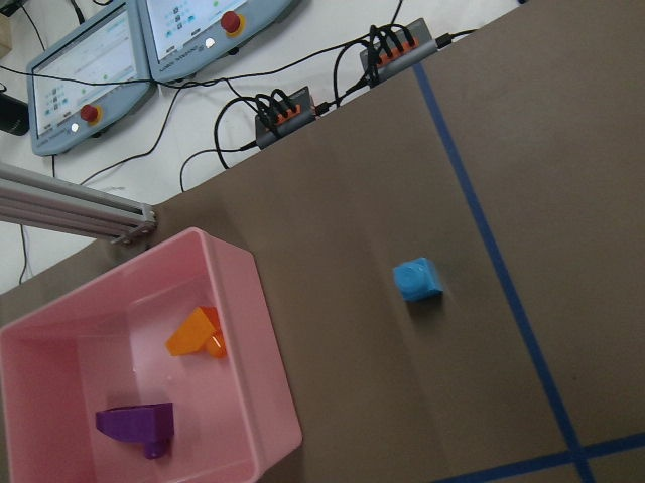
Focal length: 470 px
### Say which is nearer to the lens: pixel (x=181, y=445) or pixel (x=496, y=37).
Pixel (x=496, y=37)

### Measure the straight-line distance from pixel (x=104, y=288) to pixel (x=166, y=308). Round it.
8 cm

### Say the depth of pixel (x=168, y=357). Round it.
57 cm

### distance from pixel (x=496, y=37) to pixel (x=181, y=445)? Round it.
56 cm

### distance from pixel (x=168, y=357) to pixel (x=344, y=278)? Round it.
25 cm

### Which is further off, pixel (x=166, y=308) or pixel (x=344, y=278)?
Pixel (x=166, y=308)

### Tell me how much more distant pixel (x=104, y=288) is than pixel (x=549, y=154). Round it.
10 cm

